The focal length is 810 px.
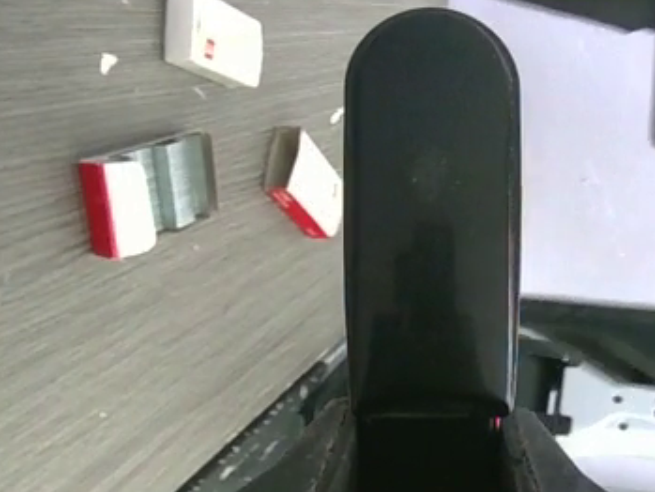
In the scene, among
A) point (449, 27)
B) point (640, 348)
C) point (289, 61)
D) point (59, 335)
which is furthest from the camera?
point (289, 61)

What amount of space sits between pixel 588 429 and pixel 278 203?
24.3 cm

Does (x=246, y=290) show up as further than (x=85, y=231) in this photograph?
Yes

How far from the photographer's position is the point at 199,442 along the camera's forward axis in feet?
1.308

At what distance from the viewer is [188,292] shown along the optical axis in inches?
15.13

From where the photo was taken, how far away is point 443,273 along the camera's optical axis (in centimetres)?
11.6

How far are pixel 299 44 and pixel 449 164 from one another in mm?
381

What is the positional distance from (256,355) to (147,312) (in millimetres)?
106

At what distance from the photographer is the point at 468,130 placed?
11.5 centimetres

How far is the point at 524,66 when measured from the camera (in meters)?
0.788

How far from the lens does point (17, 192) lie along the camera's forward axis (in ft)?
0.941

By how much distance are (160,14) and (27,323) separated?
142mm

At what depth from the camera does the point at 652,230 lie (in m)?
0.784

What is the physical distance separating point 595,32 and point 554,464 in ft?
2.396

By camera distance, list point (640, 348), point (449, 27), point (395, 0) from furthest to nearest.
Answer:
point (395, 0), point (640, 348), point (449, 27)

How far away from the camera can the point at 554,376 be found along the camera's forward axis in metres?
0.513

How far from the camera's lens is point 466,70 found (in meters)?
0.115

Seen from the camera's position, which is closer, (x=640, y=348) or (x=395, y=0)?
(x=640, y=348)

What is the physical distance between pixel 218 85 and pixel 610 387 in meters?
0.309

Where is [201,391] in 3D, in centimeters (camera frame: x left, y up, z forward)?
(5.9, -7.1, 39.9)

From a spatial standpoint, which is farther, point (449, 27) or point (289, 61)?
point (289, 61)

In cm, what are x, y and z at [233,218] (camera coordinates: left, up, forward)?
(4.5, 1.3, 42.0)

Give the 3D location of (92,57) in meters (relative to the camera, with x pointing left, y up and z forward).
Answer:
(0.085, 0.069, 0.320)
